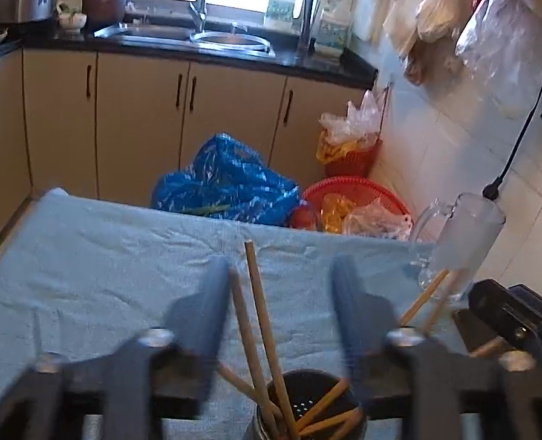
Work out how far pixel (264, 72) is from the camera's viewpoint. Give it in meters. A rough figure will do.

1.29

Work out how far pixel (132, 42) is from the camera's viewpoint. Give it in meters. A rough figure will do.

1.22

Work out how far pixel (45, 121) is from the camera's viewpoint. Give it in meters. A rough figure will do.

1.31

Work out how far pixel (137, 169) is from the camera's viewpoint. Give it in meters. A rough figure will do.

1.47

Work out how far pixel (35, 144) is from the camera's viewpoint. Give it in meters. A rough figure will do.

1.37

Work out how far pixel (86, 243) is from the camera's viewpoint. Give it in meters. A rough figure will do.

0.46

